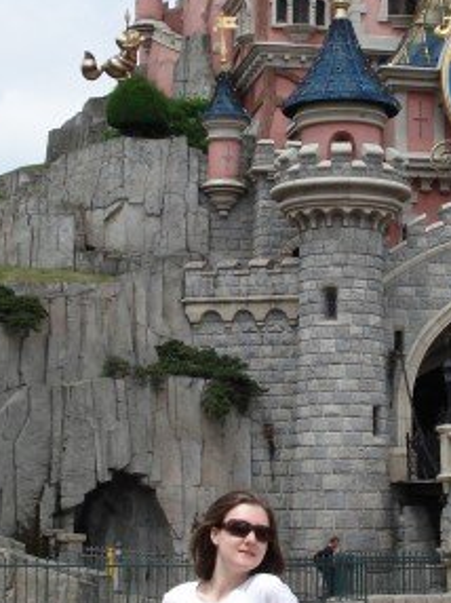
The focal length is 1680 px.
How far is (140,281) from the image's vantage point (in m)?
38.7

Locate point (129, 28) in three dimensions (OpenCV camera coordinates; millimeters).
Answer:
(-3533, -10058, 62091)

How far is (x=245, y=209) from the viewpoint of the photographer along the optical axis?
45622 millimetres

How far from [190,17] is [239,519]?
54.6 m

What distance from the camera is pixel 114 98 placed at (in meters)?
48.5

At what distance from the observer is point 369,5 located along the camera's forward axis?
4672 cm

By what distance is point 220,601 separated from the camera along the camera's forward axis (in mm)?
6000

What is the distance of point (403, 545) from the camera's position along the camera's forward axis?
36.4 meters

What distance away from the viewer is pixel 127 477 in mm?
37074

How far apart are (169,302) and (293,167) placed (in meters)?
4.28

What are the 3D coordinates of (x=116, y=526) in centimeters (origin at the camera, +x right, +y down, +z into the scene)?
(-245, 507, 3791)

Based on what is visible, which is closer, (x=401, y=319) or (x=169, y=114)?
(x=401, y=319)

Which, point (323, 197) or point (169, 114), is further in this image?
point (169, 114)

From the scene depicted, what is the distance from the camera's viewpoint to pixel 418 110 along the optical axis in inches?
1712

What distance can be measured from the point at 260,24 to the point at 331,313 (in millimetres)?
14571

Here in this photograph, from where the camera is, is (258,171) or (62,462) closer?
(62,462)

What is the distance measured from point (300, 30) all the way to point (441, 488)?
56.3ft

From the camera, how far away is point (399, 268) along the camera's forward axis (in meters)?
38.9

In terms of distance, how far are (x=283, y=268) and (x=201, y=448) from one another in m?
4.73

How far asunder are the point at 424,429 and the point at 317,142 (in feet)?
31.6

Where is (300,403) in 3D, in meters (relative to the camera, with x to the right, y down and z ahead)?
(1.65, 2.26, 37.12)
